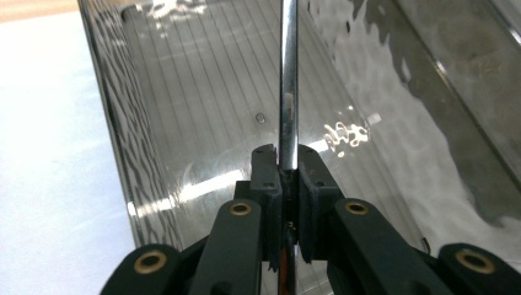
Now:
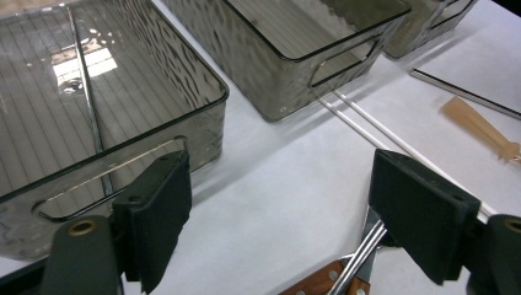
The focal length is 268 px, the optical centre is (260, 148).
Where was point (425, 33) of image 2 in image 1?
out of view
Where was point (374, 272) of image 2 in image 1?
out of view
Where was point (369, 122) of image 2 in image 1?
out of view
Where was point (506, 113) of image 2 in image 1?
out of view
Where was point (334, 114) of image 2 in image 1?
out of view
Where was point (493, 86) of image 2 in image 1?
out of view
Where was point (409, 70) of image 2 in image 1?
out of view
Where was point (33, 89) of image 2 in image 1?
[213, 110]
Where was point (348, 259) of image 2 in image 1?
out of view
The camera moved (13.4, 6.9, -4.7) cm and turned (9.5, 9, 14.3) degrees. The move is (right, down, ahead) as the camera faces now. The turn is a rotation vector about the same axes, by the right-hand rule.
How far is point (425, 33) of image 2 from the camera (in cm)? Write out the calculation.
Match in image 1: out of view, so can't triangulate
Estimated depth ≈ 30.9 cm
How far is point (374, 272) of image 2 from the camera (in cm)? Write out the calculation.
Match in image 1: out of view, so can't triangulate
Estimated depth ≈ 19.4 cm
